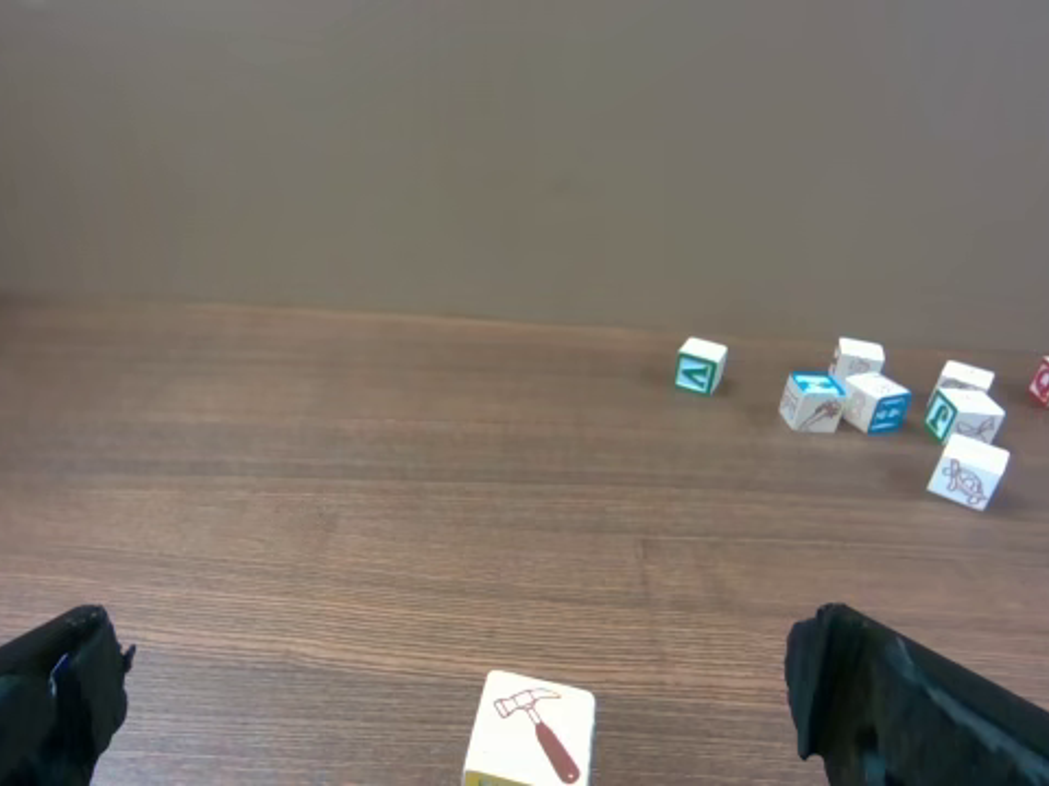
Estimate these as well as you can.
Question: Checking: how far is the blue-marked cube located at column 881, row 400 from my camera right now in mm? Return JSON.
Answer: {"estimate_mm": 474}

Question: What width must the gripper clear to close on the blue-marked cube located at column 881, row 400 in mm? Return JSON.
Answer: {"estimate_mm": 41}

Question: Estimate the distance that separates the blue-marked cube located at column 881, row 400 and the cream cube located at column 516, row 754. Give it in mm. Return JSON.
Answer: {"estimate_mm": 413}

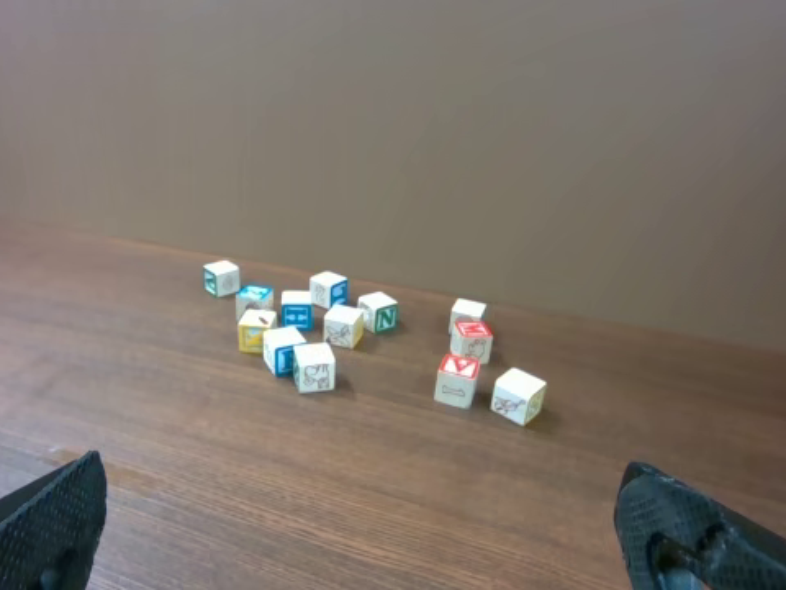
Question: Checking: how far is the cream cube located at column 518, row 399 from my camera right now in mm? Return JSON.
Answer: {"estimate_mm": 415}

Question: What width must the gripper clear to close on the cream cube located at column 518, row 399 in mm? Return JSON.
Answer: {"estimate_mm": 40}

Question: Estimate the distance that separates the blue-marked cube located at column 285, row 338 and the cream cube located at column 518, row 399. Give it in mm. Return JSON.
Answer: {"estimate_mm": 200}

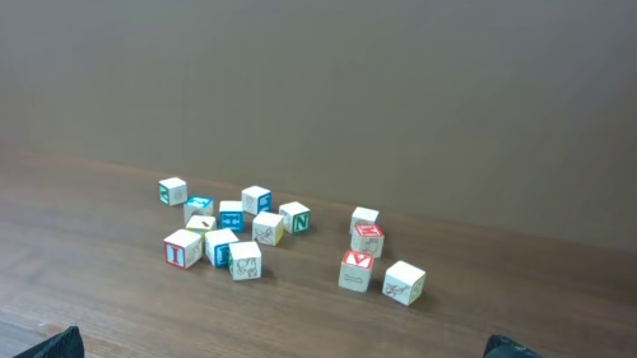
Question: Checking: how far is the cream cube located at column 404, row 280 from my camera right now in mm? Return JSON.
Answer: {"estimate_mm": 414}

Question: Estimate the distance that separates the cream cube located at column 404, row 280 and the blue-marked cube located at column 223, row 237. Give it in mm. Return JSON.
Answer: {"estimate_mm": 200}

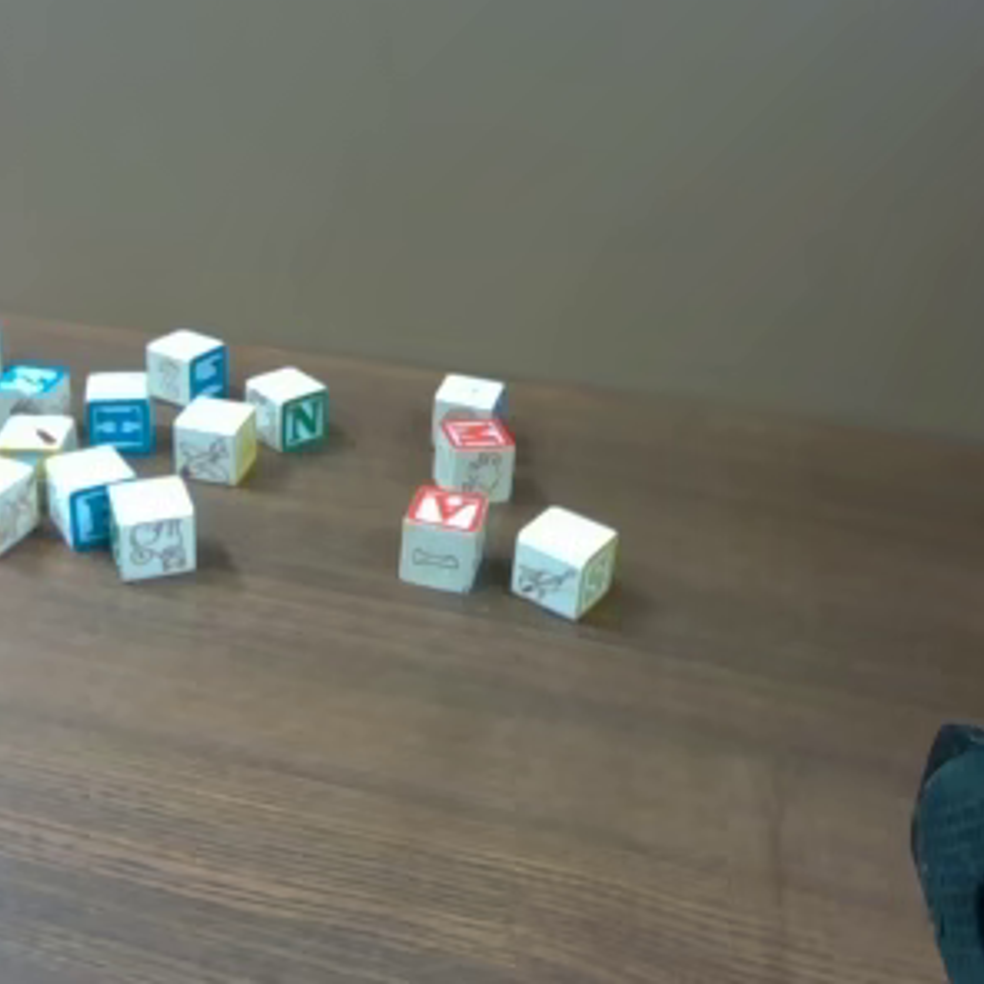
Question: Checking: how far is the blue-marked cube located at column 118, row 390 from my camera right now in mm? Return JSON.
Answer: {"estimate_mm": 528}

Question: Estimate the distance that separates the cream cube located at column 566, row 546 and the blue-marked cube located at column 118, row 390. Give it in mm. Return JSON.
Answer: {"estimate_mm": 235}

